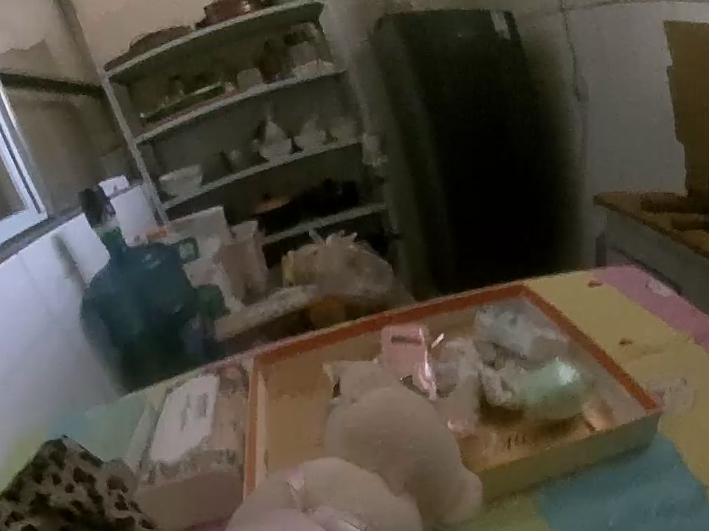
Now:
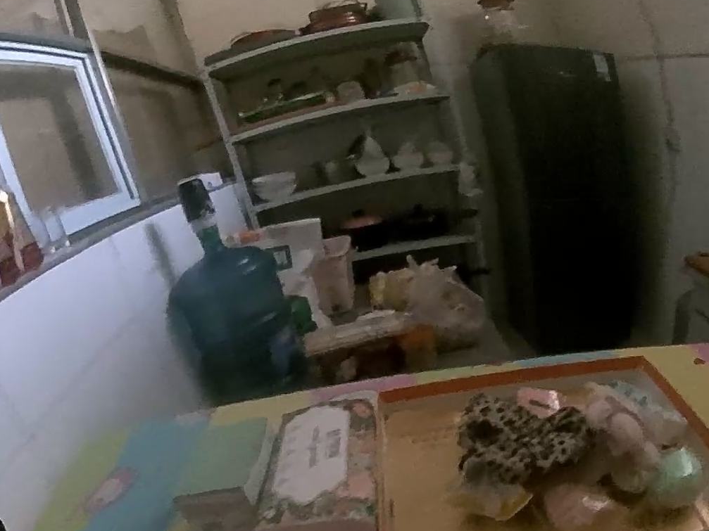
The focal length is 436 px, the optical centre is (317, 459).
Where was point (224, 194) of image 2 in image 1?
[132, 196]
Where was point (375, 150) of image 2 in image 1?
[277, 133]
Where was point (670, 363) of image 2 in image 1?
[559, 288]
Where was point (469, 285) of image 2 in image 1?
[382, 250]
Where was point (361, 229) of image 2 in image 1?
[271, 212]
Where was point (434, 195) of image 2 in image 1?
[343, 168]
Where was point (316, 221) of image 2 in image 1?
[219, 210]
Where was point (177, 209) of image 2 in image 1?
[81, 217]
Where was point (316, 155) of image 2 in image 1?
[220, 145]
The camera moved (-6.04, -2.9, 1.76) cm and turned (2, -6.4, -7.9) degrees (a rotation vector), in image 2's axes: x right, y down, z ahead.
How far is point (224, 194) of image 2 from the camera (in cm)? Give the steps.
Same point in image 1: (132, 196)
Lens distortion: too large to triangulate
Depth by eye ≈ 147.4 cm
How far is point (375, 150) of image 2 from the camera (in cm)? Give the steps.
Same point in image 1: (277, 133)
Lens distortion: too large to triangulate
Depth by eye ≈ 149.0 cm
